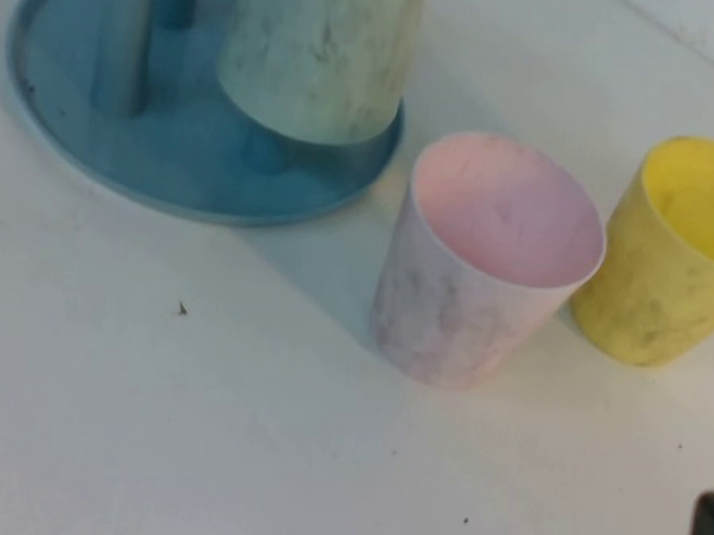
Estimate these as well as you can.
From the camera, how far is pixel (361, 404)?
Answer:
around 38.3 centimeters
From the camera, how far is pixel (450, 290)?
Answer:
around 34.4 centimeters
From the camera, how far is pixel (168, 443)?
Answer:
around 34.7 centimeters
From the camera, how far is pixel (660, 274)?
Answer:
around 38.9 centimeters
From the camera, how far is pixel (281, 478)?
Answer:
around 35.1 centimeters
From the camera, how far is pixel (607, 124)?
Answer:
around 56.0 centimeters
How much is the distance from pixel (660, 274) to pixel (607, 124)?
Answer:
around 19.3 centimeters
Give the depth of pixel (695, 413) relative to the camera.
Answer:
around 43.5 centimeters
